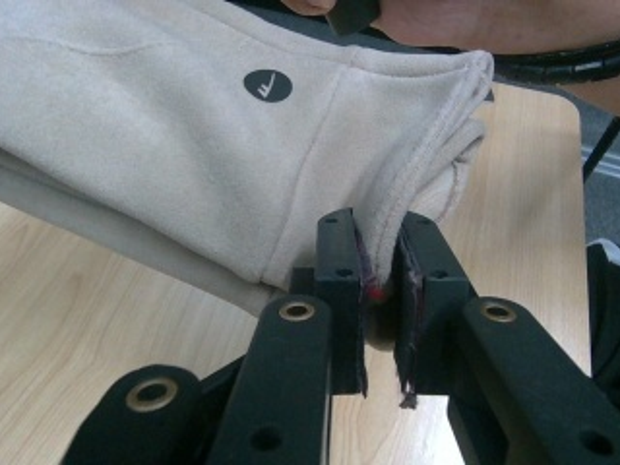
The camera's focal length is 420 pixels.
Q: which one is more distant pixel (388,276) or pixel (560,268)
A: Pixel (560,268).
Q: which one is more distant pixel (434,336) or pixel (580,440)
A: Pixel (434,336).
Q: which one is more distant pixel (121,291) or pixel (508,140)
A: Pixel (508,140).
Q: Tell me if pixel (545,305) is beyond 100 mm from the camera. Yes or no?
A: Yes.
Q: Give me the direct distance from pixel (560,268) to pixel (580,440).
A: 296 mm.
